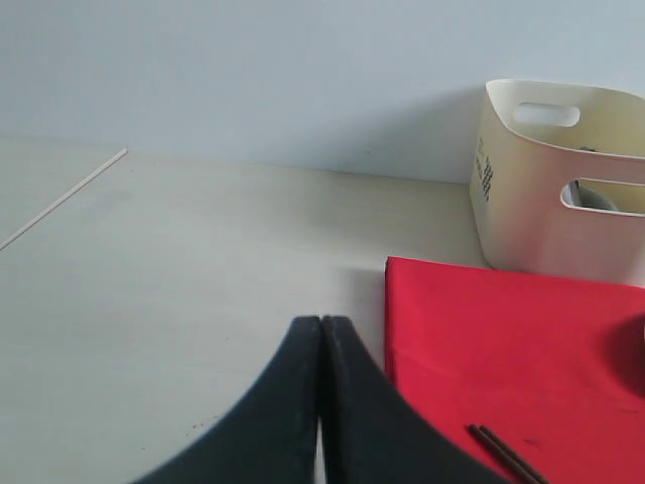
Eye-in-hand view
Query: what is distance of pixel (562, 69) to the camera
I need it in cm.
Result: 57.9 cm.
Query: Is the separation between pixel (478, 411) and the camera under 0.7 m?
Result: Yes.
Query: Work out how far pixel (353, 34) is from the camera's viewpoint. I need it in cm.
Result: 58.7 cm.
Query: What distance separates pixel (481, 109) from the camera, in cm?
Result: 61.4 cm.
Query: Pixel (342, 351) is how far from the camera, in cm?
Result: 9.7 cm.
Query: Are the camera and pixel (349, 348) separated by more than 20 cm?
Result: No.
